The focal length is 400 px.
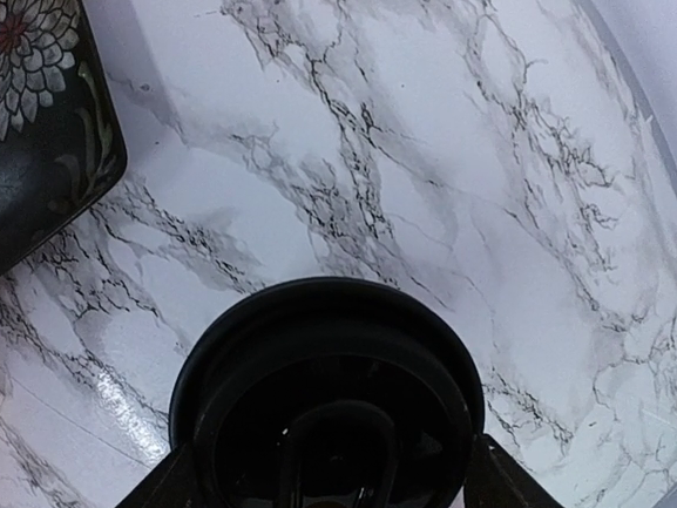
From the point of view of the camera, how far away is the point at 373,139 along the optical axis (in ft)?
0.679

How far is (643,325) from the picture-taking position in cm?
23.7

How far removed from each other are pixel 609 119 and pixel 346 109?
182mm

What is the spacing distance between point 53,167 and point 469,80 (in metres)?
0.237

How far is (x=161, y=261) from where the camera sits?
198 mm

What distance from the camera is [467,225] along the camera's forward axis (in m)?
0.215

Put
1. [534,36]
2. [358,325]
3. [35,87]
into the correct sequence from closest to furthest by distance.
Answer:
[358,325] → [35,87] → [534,36]

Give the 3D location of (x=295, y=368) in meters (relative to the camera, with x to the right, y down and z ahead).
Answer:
(-0.009, 0.025, 0.085)

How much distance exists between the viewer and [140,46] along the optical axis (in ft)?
0.621

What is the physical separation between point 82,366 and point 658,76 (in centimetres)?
43.9

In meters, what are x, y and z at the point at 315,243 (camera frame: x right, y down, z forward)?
(-0.012, -0.005, 0.207)

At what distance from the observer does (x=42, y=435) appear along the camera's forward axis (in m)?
0.194

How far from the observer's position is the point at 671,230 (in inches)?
9.28

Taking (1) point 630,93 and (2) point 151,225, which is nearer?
(2) point 151,225

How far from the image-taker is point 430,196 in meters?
0.212

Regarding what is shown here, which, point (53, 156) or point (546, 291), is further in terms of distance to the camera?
point (546, 291)

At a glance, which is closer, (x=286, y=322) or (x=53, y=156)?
(x=286, y=322)

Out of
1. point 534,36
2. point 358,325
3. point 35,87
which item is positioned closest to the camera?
point 358,325

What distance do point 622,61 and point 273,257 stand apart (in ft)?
0.925

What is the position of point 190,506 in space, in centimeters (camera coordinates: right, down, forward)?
(-3.1, 5.3, 7.0)

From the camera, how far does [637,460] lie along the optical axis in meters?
0.248

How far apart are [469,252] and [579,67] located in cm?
15.3

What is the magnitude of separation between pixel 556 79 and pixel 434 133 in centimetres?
9.9
